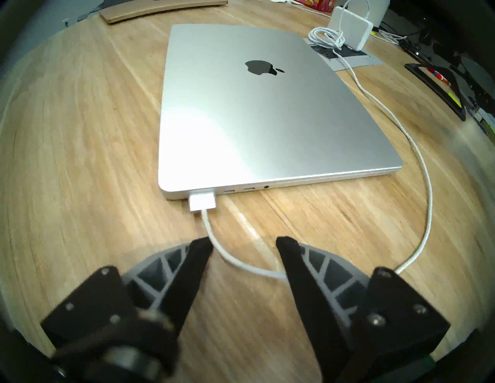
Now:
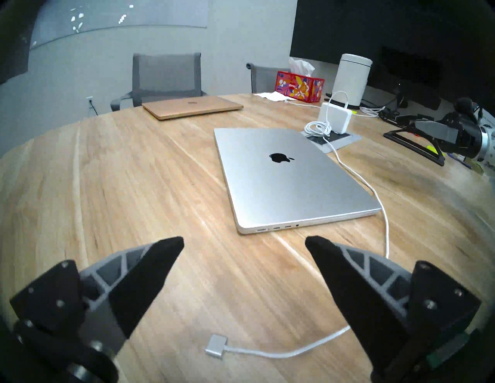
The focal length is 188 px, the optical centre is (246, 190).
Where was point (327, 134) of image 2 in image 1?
[339, 46]
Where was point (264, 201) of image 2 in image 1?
[217, 142]
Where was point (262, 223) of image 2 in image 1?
[205, 182]
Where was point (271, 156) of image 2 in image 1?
[249, 64]
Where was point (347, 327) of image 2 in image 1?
[313, 370]
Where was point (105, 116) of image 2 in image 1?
[57, 34]
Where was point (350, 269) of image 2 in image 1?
on the gripper
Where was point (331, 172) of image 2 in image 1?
[338, 99]
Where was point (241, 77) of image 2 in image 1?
out of view
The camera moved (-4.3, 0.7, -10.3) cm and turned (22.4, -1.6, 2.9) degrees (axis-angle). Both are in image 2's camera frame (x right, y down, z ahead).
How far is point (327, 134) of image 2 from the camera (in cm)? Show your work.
Same point in image 1: (339, 46)
Lens distortion: too large to triangulate
Depth ~ 50.1 cm
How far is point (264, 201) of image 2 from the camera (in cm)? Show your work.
Same point in image 1: (217, 142)
Lens distortion: small
Corrected for the turn = (217, 142) rotated by (-22.4, 1.6, -2.9) degrees = (222, 218)
Parallax in x = 222 - 264 = -42 px
Pixels from centre = 222 - 246 = -24 px
Depth = (focal length * move right - pixels from centre * move ahead) / parallax = (188 * (-4.3) - (-24) * (-10.3)) / (-42) = (-808.4 - 247.2) / (-42) = -1055.6 / (-42) = 25.1 cm
